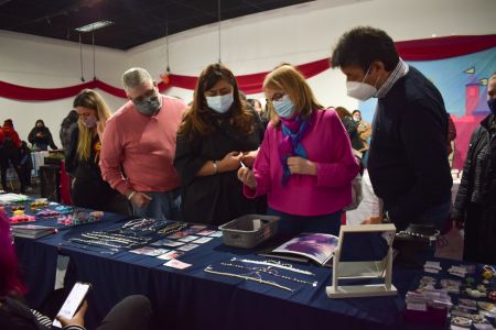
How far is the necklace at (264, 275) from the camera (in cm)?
130.6
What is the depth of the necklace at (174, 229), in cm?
190.2
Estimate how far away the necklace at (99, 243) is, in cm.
170.7
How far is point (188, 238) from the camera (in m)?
1.724
